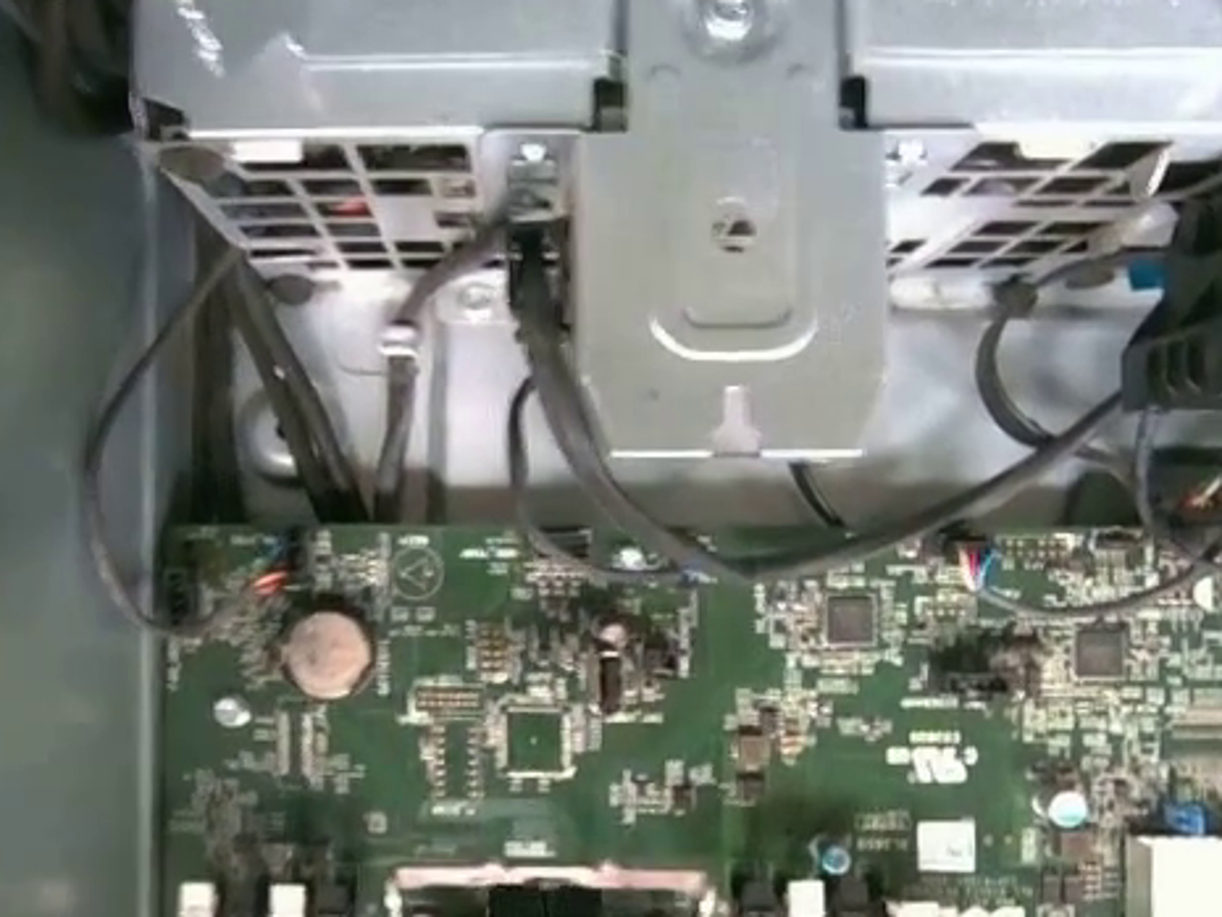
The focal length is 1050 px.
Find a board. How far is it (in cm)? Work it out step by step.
Location: (716, 747)
Endpoints: (164, 766), (1131, 847)
Span in pixels = sqrt((1131 - 164)^2 + (847 - 766)^2) = 970 px
Actual span ≈ 22.9 cm
Depth = focal length * actual span / span in pixels = 1050 * 22.9 / 970 = 24.8 cm
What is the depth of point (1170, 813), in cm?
23.7
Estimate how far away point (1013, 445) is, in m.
0.257
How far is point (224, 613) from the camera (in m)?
0.237
